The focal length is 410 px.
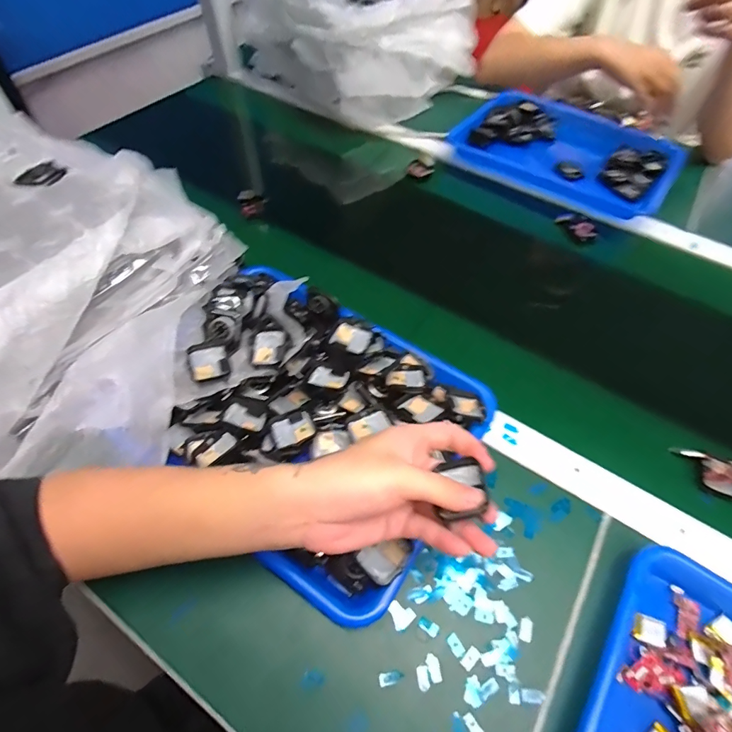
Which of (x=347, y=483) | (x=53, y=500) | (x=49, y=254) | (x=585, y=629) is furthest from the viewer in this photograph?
(x=49, y=254)

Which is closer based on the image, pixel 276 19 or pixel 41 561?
pixel 41 561

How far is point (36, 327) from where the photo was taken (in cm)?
33.7

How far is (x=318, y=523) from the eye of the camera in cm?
25.5

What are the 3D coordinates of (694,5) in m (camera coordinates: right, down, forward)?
(0.400, -0.440, 0.500)

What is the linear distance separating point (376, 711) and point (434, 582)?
0.097m

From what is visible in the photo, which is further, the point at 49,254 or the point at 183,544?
the point at 49,254

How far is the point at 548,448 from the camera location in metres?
0.410

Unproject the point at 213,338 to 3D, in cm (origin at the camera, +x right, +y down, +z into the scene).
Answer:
(-15.3, -2.8, 41.2)

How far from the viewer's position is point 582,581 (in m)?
0.348

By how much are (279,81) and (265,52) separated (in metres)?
0.075

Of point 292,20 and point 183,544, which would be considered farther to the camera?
point 292,20

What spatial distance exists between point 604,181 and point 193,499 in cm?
71.2

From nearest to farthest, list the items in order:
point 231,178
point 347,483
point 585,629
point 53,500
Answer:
point 347,483 < point 53,500 < point 585,629 < point 231,178

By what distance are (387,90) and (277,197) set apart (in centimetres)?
42.8

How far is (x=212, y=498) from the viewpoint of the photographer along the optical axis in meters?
0.265

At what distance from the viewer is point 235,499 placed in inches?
10.40

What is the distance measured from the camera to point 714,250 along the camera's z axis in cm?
57.5

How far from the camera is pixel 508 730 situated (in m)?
0.294

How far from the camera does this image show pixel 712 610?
0.332m

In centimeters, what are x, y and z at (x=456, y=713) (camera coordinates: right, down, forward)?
(6.6, 25.3, 29.9)

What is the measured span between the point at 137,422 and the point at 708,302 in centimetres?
72.8

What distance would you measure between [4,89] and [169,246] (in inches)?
24.12
